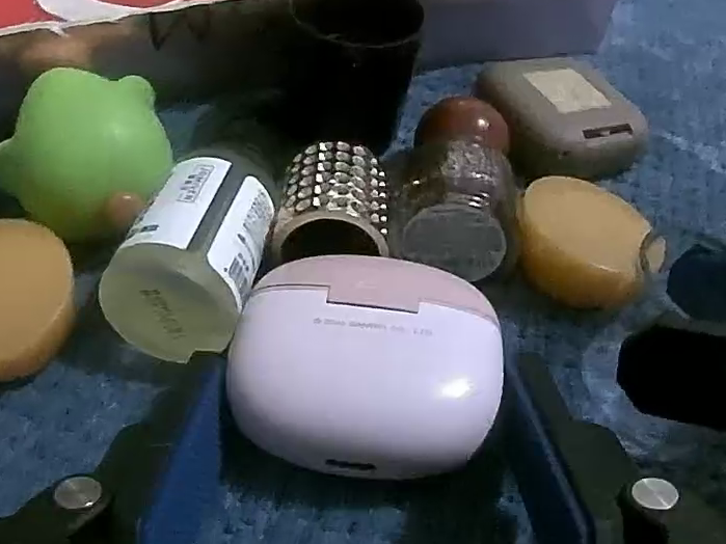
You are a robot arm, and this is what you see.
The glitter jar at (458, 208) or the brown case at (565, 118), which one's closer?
glitter jar

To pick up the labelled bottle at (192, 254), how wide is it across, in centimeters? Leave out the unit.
2.4

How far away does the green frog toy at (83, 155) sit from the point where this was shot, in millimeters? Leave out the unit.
120

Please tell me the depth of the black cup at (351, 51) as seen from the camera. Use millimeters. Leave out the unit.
144

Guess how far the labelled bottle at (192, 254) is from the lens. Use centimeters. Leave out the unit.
10.7

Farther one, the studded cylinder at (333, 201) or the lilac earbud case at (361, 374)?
studded cylinder

